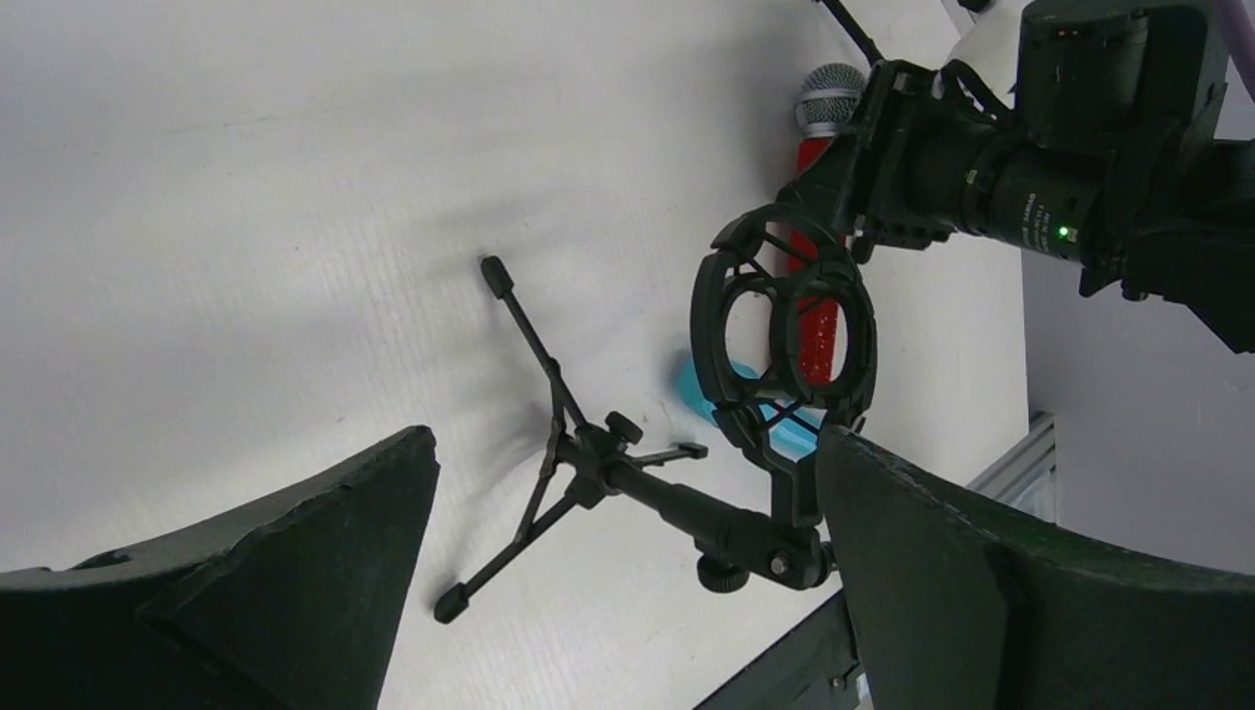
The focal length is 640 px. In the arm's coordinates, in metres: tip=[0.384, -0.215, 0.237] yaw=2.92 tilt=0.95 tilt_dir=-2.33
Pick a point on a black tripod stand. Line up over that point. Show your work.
Black tripod stand: pixel (746, 543)
Where the gripper would land: (385, 362)
Gap right in the image: about 0.084 m
Gap up in the image: about -0.058 m
Image right, in the arm's axes = (cos(yaw), sin(yaw)) = (cos(2.92), sin(2.92)) = (-0.976, 0.220)
Image up, in the arm's axes = (-sin(yaw), cos(yaw)) = (-0.220, -0.976)
Move = gap right * image right + gap up * image up = 0.084 * (-0.976, 0.220) + (-0.058) * (-0.220, -0.976) = (-0.069, 0.075) m
New position = tip + move = (0.384, -0.215) + (-0.069, 0.075) = (0.315, -0.140) m
Length of the move = sqrt((-0.069)^2 + 0.075^2) = 0.102 m
Lined up to begin with (within 0.02 m)? 0.102 >= 0.02, so no
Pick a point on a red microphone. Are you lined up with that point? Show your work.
Red microphone: pixel (833, 85)
Where the gripper would land: (385, 362)
Gap right in the image: about 0.304 m
Gap up in the image: about 0.183 m
Image right, in the arm's axes = (cos(yaw), sin(yaw)) = (cos(2.92), sin(2.92)) = (-0.976, 0.220)
Image up, in the arm's axes = (-sin(yaw), cos(yaw)) = (-0.220, -0.976)
Move = gap right * image right + gap up * image up = 0.304 * (-0.976, 0.220) + 0.183 * (-0.220, -0.976) = (-0.337, -0.112) m
New position = tip + move = (0.384, -0.215) + (-0.337, -0.112) = (0.047, -0.327) m
Length of the move = sqrt((-0.337)^2 + (-0.112)^2) = 0.355 m
Lined up (within 0.02 m)? 0.355 >= 0.02, so no
